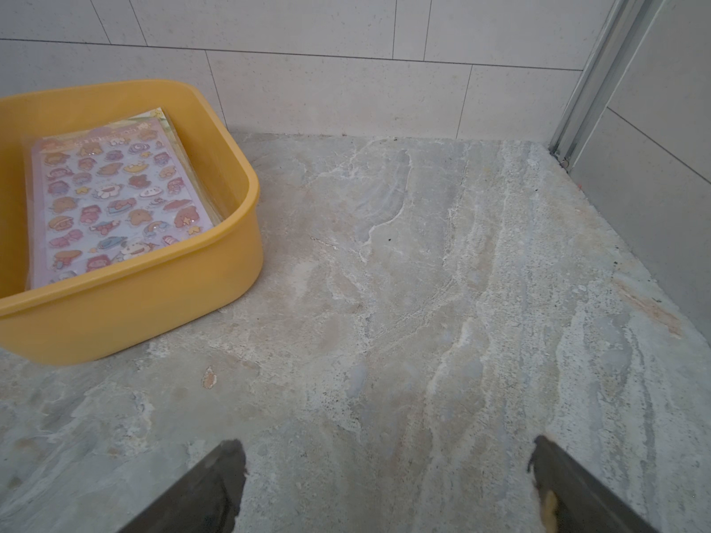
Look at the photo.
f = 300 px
TCP advance needed to reach the box at pixel x=122, y=319 - 77 mm
L/R of the box at pixel x=122, y=319 w.r.t. gripper - left
